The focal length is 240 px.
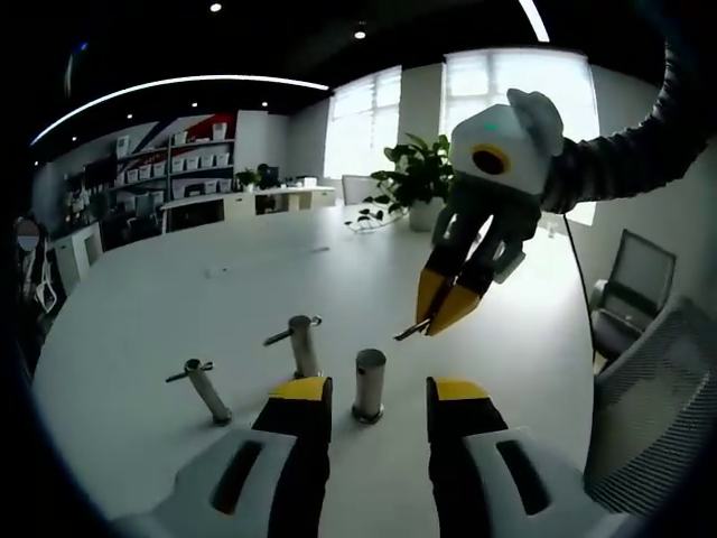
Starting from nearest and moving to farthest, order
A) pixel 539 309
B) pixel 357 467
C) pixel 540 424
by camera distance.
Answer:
pixel 357 467
pixel 540 424
pixel 539 309

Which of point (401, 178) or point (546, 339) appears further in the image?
point (401, 178)

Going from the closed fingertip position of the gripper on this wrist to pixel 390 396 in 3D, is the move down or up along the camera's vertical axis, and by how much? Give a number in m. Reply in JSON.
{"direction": "down", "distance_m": 0.049}

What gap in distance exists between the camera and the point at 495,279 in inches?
6.25

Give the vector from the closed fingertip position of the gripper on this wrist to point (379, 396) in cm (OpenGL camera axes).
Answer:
(0.0, -3.0, -4.0)

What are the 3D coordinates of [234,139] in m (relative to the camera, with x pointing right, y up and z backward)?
(-2.880, 2.782, -3.726)

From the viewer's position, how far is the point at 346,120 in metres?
3.49

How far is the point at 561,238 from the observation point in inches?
47.48

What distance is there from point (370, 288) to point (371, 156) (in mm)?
3430

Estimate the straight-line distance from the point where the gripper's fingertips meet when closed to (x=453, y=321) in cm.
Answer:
7.7

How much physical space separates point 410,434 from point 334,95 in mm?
4985

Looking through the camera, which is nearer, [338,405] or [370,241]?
[338,405]

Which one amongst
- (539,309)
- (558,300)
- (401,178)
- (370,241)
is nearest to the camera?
(539,309)

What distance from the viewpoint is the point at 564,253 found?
0.77 metres

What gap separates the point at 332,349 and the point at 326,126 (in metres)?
4.71

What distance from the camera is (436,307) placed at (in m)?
0.18

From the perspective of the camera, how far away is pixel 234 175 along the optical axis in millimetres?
3949

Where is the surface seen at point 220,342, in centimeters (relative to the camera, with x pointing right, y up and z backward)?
(-17.6, -7.8, -22.3)

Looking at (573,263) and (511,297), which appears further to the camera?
(573,263)

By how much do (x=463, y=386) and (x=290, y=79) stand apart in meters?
4.60

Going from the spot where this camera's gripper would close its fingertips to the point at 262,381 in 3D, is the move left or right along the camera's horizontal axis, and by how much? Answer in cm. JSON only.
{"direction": "left", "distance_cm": 10.6}

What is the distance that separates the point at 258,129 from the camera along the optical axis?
4.08 m

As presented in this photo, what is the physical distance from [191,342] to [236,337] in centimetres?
6.2

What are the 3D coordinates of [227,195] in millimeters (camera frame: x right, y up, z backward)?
(-1650, 886, -2222)

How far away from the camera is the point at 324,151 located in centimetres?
403.9

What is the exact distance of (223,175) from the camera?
3772mm

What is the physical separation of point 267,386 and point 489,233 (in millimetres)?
229
